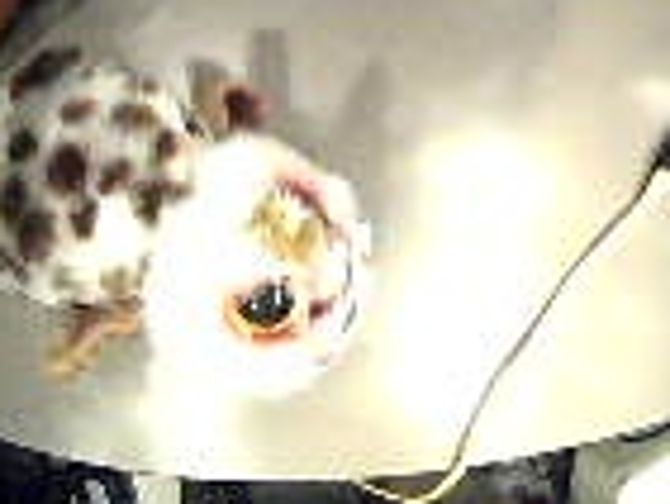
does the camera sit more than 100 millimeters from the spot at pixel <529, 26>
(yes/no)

yes

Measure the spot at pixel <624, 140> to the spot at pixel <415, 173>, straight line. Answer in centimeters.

16.4 centimeters

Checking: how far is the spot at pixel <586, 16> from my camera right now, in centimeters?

18.0 centimeters

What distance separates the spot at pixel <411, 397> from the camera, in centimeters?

19.0 centimeters

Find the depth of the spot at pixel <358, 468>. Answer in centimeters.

19.0 centimeters

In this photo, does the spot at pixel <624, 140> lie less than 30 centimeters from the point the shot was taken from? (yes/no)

yes

